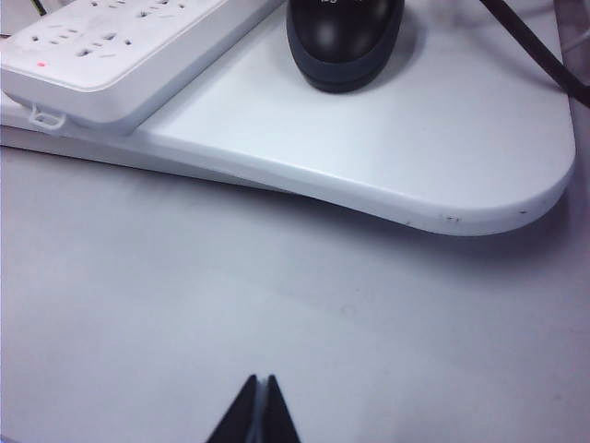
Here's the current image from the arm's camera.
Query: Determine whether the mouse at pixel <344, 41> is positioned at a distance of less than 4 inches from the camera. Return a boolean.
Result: False
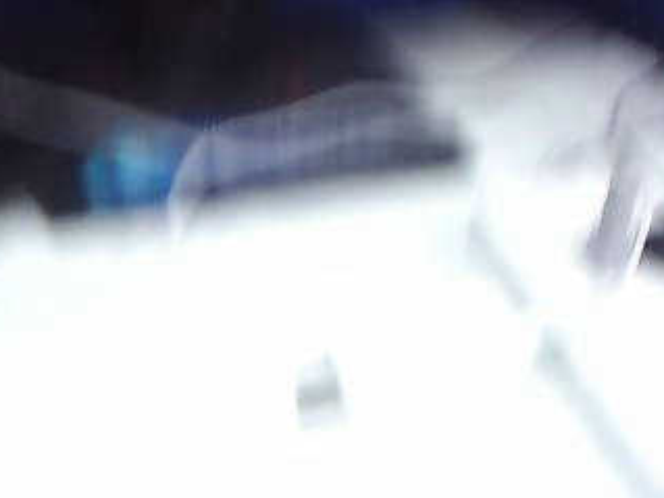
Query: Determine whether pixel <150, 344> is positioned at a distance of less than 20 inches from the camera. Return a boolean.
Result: True
